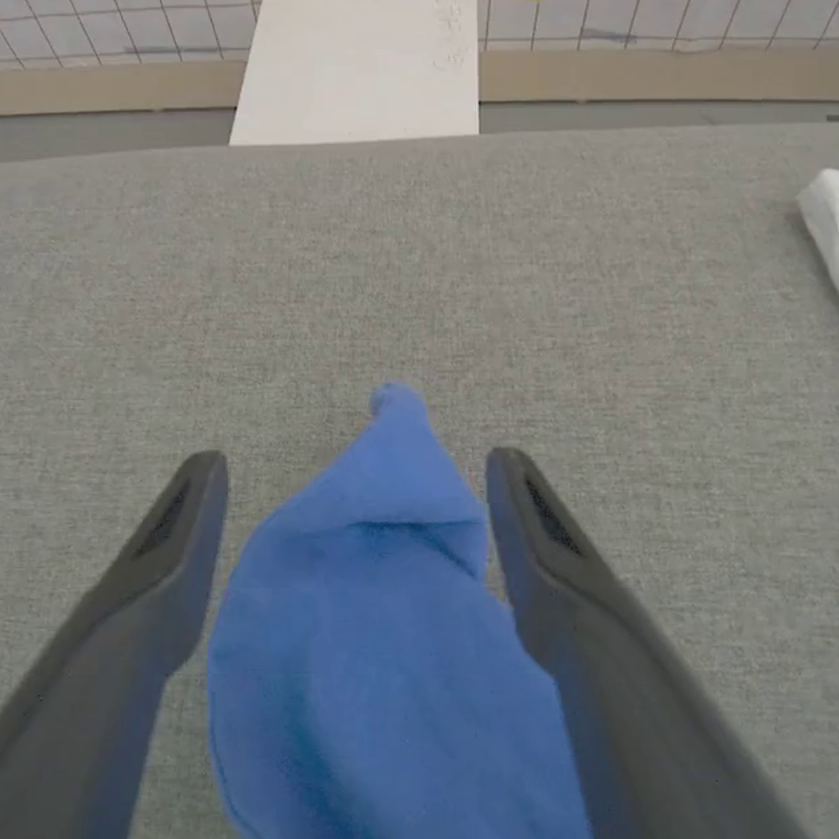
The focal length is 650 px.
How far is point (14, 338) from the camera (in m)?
0.260
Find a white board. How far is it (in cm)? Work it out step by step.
Position in the image: (355, 63)
Edge pixels: (245, 69), (477, 60)
Size in the image = √((477 - 245)² + (69 - 60)²) = 232 px
True size ≈ 23.0 cm
Depth = focal length · true size / size in the image = 650 · 23.0 / 232 = 64.4 cm
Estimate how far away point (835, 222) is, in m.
0.221
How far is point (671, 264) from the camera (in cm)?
22.9
